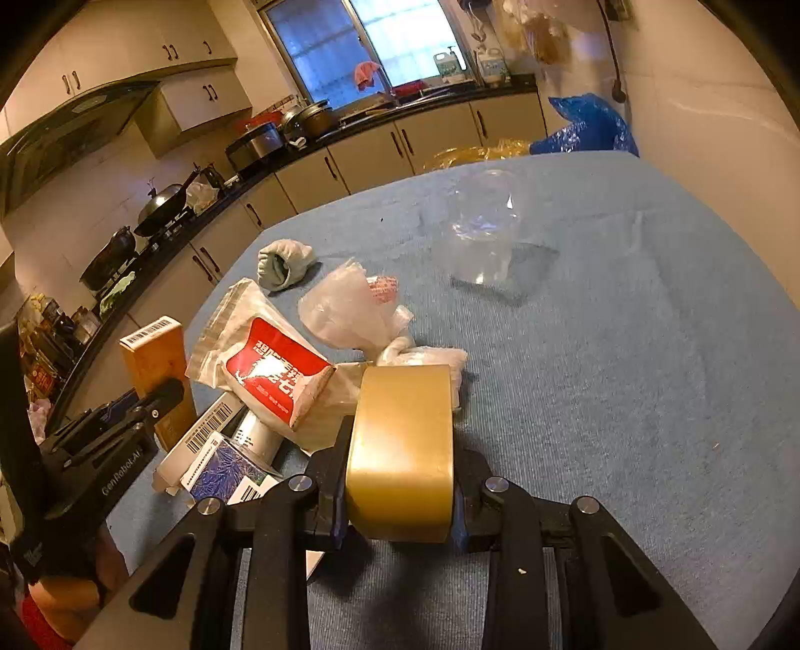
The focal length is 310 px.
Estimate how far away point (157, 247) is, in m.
0.91
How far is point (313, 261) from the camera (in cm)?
34.2
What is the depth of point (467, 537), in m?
0.06
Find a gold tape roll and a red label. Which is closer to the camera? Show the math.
Gold tape roll: pixel (402, 450), depth ≈ 9.0 cm
Red label: pixel (270, 370), depth ≈ 15.6 cm
Depths: 9.0 < 15.6
Closer: gold tape roll
